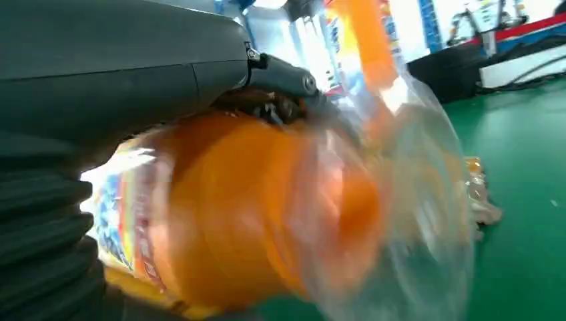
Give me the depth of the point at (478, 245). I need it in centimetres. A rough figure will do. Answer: 14
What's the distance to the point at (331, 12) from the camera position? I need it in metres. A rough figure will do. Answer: 0.36
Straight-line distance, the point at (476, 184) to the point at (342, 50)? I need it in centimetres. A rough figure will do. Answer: 25
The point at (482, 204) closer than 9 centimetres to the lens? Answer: Nope
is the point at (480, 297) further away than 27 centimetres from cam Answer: Nope
